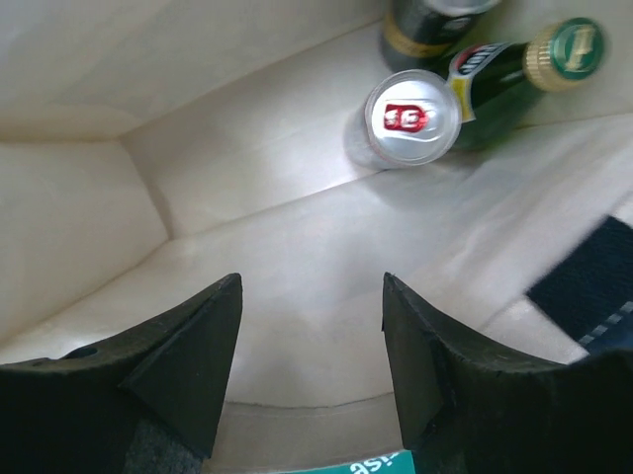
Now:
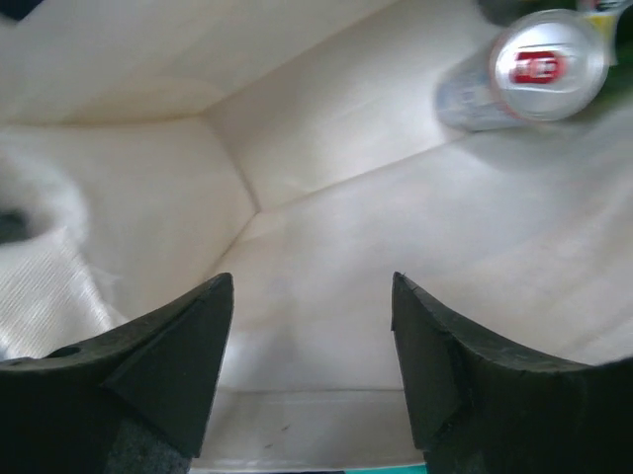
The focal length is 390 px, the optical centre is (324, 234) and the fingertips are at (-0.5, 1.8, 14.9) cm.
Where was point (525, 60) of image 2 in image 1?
[392, 111]
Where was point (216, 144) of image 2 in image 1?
[129, 169]
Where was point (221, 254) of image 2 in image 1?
[114, 277]
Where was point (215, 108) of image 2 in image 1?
[132, 134]
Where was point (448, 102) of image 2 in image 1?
[349, 142]
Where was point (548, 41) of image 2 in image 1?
[411, 97]
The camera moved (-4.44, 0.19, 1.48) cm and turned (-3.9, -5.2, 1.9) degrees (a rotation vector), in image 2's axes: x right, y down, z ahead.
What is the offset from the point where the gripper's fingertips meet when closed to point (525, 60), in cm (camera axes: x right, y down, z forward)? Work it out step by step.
In image 1: (392, 111)
Lens distortion: small
Corrected for the turn = (392, 111) rotated by (3.9, 5.2, -1.9) degrees = (427, 75)
Disparity in x = 427 − 525 = -98 px
Pixels from centre = 427 − 324 = 103 px
Depth = (focal length × move right − pixels from centre × move ahead) / disparity = (390 × (-4.44) − 103 × 1.48) / (-98) = (-1731.6 − 152.44) / (-98) = -1884.04 / (-98) = 19.2 cm
Right of the camera ≈ 10.0 cm
Down from the camera ≈ -8.7 cm
From the fingertips = (right, down, depth) − fingertips = (10.0, -8.7, 19.2) − (-0.5, 1.8, 14.9) = (10.5, -10.5, 4.3) cm
Between the fingers? no
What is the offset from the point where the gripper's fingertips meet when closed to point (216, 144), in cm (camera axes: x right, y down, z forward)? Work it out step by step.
In image 1: (129, 169)
Lens distortion: small
Corrected for the turn = (129, 169) rotated by (3.9, 5.2, -1.9) degrees = (167, 150)
Disparity in x = 167 − 216 = -49 px
Pixels from centre = 167 − 324 = -157 px
Depth = (focal length × move right − pixels from centre × move ahead) / disparity = (390 × (-4.44) − (-157) × 1.48) / (-49) = (-1731.6 − (-232.36)) / (-49) = -1499.24 / (-49) = 30.6 cm
Right of the camera = (x − centre x) × depth / focal length = (216 − 324) × 30.6 / 390 = -8.5 cm
Down from the camera = (y − centre y) × depth / focal length = (144 − 234) × 30.6 / 390 = -7.1 cm
From the fingertips = (right, down, depth) − fingertips = (-8.5, -7.1, 30.6) − (-0.5, 1.8, 14.9) = (-8.0, -8.9, 15.7) cm
Between the fingers? no
